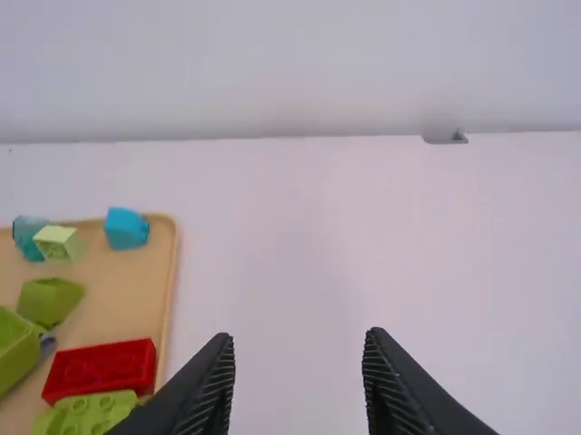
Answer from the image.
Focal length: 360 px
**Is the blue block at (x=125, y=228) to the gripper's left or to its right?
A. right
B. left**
B

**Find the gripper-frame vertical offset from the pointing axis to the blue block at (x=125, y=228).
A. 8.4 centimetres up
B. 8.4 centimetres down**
B

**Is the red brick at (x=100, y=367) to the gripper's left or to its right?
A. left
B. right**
A

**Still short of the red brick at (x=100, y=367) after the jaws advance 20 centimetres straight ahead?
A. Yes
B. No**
B

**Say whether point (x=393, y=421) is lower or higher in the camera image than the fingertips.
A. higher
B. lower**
B

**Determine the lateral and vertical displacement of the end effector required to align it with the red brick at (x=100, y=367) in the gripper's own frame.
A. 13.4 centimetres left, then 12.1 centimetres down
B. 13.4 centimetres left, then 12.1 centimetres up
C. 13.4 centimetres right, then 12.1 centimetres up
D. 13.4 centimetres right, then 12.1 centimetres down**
A

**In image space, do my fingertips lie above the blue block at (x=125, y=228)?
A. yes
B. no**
B

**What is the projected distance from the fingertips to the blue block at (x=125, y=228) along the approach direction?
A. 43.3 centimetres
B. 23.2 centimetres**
B

